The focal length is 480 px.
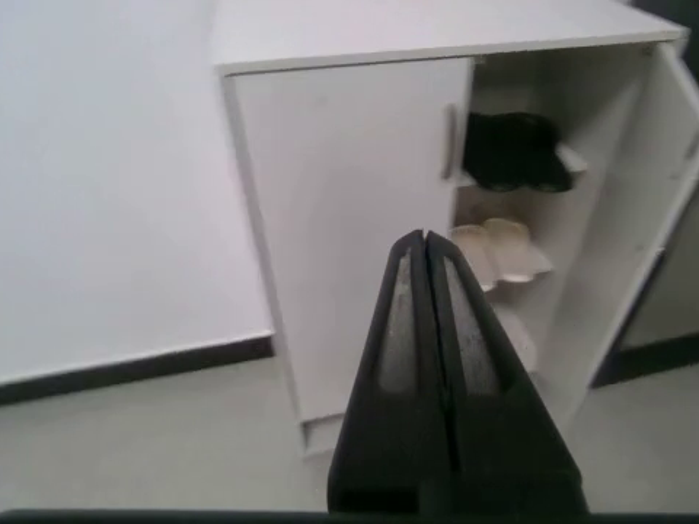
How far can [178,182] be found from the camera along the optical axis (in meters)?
0.81

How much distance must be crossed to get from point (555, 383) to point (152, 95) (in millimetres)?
858

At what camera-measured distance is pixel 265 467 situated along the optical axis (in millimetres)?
948

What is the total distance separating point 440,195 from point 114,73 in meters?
0.49

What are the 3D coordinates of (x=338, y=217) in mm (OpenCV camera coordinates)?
(-12, -52, 568)

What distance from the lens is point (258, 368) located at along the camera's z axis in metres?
1.11

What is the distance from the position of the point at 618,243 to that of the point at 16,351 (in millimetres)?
1113

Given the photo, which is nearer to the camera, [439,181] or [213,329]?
[439,181]

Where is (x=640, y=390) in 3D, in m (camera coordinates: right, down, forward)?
(0.660, 0.293, 1.035)

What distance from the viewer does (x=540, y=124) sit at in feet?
2.38

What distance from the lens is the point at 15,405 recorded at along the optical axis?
1072mm

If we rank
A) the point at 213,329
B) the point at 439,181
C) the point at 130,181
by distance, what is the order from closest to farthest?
the point at 439,181 → the point at 130,181 → the point at 213,329

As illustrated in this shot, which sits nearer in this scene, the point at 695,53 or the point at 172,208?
the point at 695,53

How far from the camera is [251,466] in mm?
952

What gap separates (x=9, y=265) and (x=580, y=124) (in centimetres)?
96.5

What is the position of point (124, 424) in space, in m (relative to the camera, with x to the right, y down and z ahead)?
(-0.466, 0.338, 1.028)

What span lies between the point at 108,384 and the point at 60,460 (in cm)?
16.5

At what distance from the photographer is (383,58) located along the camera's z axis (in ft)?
1.50

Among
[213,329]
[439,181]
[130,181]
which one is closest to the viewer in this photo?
[439,181]

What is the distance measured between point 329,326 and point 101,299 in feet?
1.67

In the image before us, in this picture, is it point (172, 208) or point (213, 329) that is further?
point (213, 329)

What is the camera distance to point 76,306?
94.3 cm

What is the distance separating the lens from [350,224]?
1.900 ft
